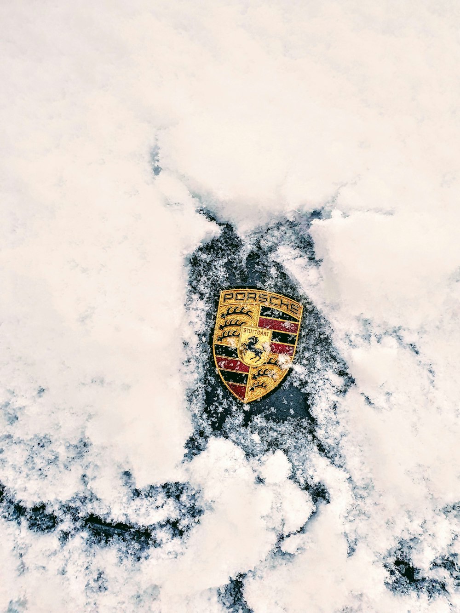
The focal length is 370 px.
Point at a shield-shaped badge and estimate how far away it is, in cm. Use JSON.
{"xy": [255, 340], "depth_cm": 20.4}
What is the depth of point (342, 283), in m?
0.197
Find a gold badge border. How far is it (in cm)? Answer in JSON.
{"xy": [275, 318], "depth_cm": 20.5}
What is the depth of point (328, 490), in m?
0.200
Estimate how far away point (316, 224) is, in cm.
19.8
